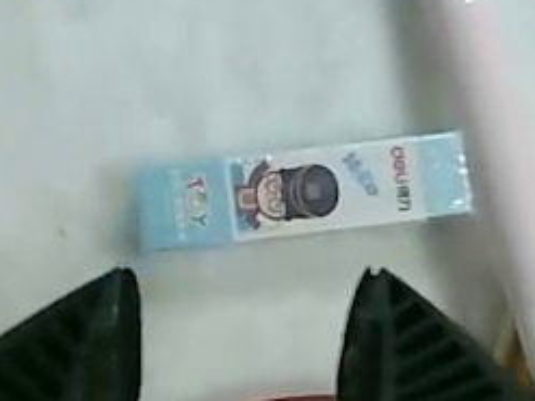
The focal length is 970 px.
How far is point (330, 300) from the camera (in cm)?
19.0
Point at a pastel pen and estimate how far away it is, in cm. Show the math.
Position in the image: (514, 196)
Edge pixels: (441, 51), (499, 35)
Span in the image = √((499 - 441)² + (51 - 35)²) = 60 px
Physical span ≈ 1.1 cm
Distance = focal length × physical span / span in the image = 970 × 1.1 / 60 = 17.8 cm
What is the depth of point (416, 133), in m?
0.196
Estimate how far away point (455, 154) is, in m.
0.180
